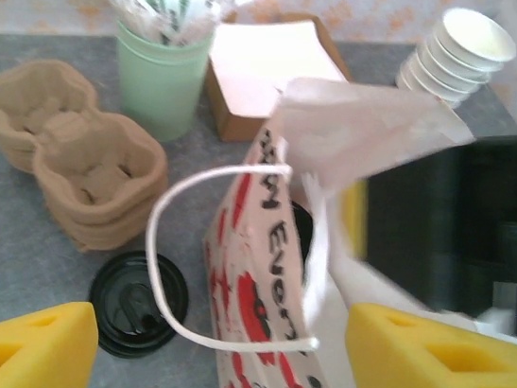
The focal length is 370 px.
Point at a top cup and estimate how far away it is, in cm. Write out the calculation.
Position in the image: (475, 39)
Edges: (442, 17), (507, 61)
Apparent span = sqrt((507 - 442)^2 + (61 - 17)^2) = 78 px
True span: about 8.7 cm
Depth = focal length * true span / apparent span = 370 * 8.7 / 78 = 41.3 cm
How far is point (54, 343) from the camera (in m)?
0.072
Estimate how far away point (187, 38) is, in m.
0.362
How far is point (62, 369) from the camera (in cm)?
7.6
